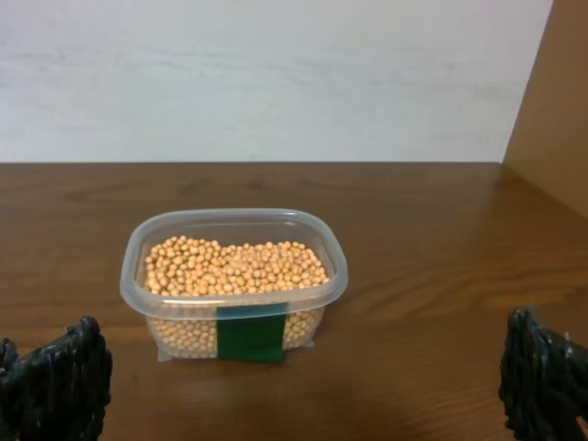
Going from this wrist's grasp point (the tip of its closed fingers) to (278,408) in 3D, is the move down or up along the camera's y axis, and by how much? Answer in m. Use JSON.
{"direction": "down", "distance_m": 0.091}

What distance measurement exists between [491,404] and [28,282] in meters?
0.390

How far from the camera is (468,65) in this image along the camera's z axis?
628 mm

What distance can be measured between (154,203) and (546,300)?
0.440 m

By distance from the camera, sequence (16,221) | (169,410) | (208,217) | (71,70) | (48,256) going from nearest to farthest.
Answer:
(169,410) < (208,217) < (48,256) < (16,221) < (71,70)

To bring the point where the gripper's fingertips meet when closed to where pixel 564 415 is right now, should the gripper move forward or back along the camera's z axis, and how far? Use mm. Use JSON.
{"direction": "back", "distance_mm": 26}

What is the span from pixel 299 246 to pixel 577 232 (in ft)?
1.326

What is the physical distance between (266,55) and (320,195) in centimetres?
21.1

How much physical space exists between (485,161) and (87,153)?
2.184 feet

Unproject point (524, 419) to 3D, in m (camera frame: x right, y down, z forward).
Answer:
(0.048, 0.042, 0.082)

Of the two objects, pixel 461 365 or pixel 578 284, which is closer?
pixel 461 365

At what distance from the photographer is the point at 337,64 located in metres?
0.583

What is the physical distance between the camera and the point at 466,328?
338mm

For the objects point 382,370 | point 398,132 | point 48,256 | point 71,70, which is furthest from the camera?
point 398,132

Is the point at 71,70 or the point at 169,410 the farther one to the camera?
the point at 71,70

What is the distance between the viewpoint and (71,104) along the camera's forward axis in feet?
1.732

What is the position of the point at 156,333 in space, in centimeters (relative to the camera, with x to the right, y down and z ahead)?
(-9.4, 7.8, 27.3)

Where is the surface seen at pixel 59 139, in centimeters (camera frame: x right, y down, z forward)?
(-32.2, -11.2, 54.4)

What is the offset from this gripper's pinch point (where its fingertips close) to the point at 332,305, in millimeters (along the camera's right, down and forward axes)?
(34, 41, 259)

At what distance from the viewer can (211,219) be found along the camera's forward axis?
336 millimetres

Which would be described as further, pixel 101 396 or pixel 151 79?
pixel 151 79

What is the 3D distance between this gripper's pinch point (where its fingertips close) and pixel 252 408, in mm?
193

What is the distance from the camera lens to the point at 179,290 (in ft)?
0.901

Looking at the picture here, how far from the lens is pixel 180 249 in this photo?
0.316 metres

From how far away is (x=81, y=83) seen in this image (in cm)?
51.9

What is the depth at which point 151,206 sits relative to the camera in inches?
19.00

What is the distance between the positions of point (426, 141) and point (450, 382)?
477 mm
